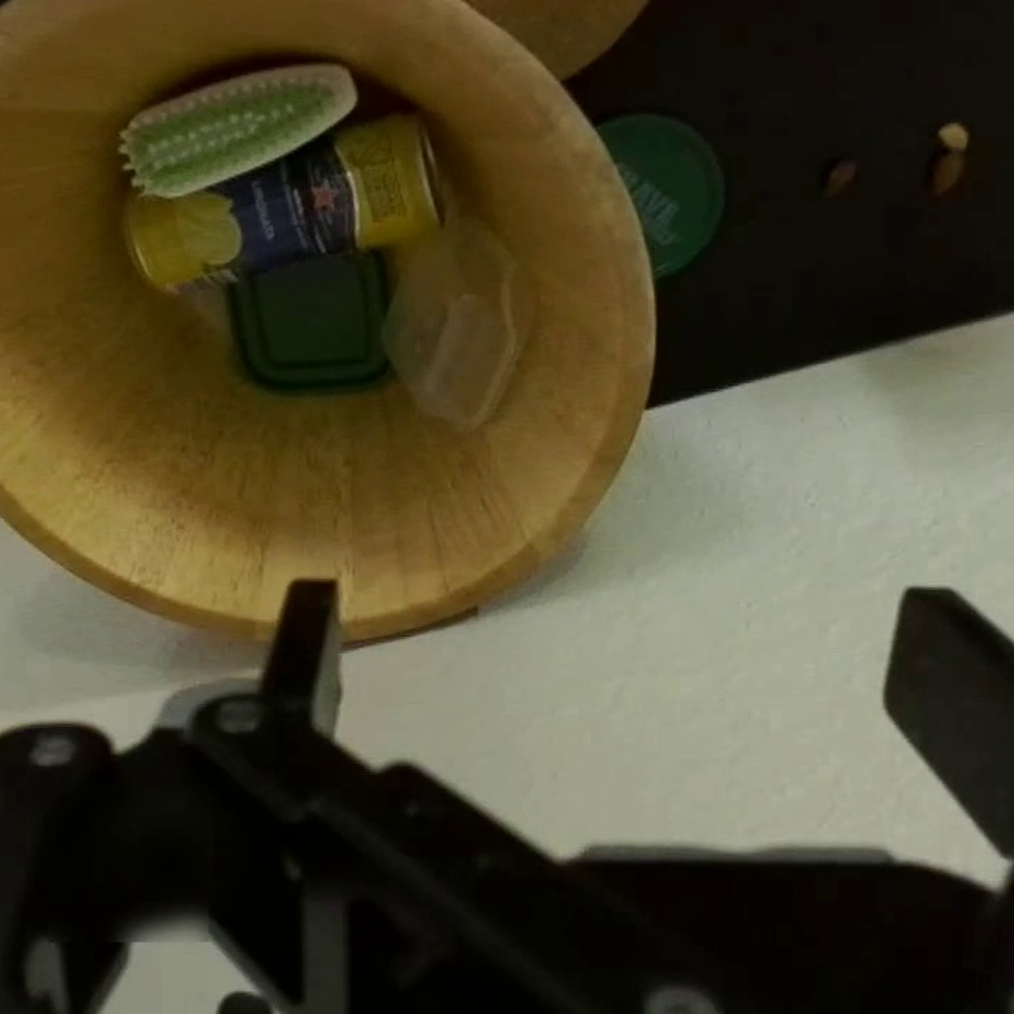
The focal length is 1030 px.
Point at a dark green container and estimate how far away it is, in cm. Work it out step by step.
Pixel: (311, 323)
Opposite edges: (231, 333), (386, 317)
Apparent size = sqrt((386 - 231)^2 + (333 - 317)^2) = 156 px
Actual size: about 8.6 cm
Distance from the camera = focal length * actual size / apparent size = 1030 * 8.6 / 156 = 56.8 cm
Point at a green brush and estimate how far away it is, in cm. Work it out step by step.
Pixel: (234, 126)
Opposite edges: (125, 166), (353, 86)
Apparent size = sqrt((353 - 125)^2 + (166 - 86)^2) = 242 px
Actual size: about 10.7 cm
Distance from the camera = focal length * actual size / apparent size = 1030 * 10.7 / 242 = 45.5 cm
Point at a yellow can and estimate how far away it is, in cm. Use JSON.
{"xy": [285, 203], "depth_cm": 46.8}
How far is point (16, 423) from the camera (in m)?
0.471
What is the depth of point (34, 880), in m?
0.089
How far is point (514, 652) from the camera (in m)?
0.475
